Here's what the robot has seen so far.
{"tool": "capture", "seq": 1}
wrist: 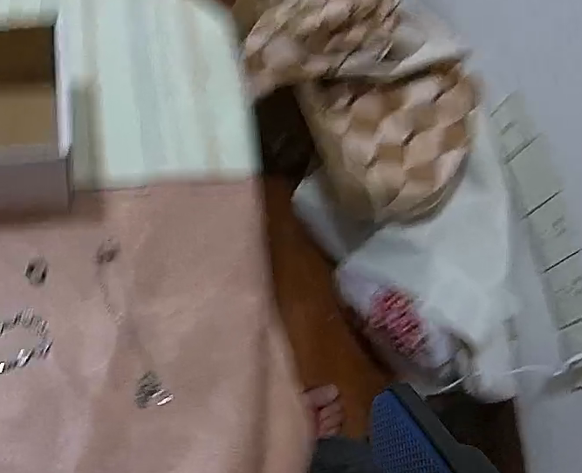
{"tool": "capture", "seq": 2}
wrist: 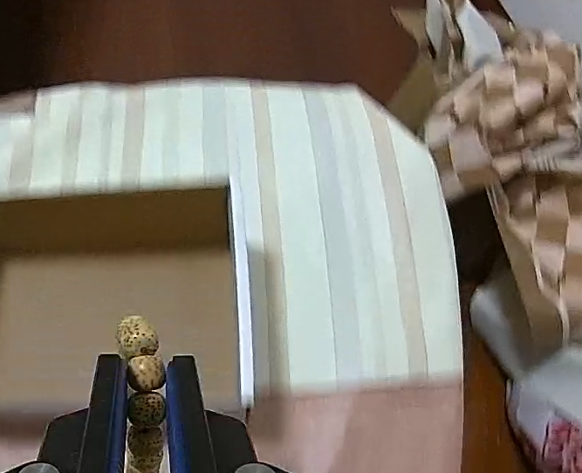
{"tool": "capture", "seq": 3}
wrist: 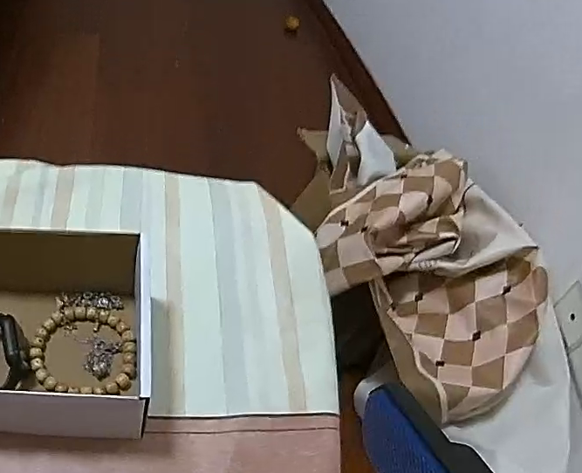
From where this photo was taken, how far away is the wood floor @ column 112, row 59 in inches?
54.6
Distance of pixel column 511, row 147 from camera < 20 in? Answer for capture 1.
nope
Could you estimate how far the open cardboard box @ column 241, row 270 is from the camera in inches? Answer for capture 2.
10.5
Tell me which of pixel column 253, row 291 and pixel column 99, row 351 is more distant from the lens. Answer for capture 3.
pixel column 253, row 291
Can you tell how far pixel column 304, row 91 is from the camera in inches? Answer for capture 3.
58.7
